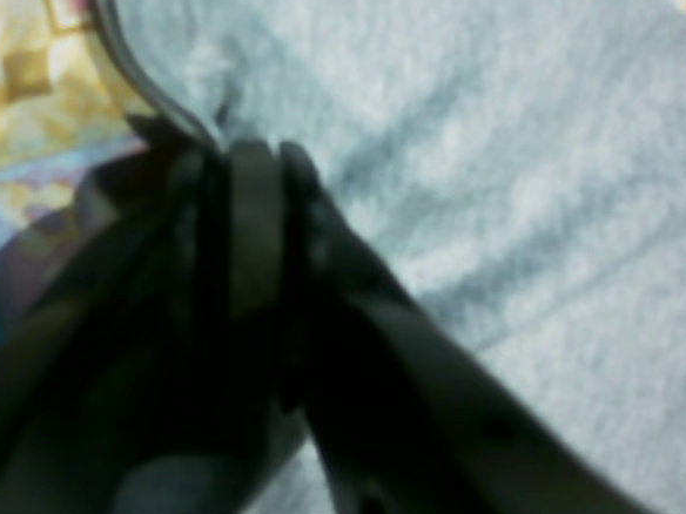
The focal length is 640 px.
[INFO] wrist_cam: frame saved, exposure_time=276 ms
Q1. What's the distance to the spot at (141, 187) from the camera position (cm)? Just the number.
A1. 10.7

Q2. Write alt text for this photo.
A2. A dark, out-of-focus gripper over light grey fabric, with a colourful patterned surface at the left.

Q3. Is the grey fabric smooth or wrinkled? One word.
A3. Wrinkled

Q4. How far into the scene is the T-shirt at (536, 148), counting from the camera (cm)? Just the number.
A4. 15.9

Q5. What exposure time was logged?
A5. 276 ms

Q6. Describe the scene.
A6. A close-up view shows pale grey, heathered fabric filling most of the frame. A dark, blurry shape, likely the gripper, reaches in from the bottom. A colourful patterned surface shows at the left edge.

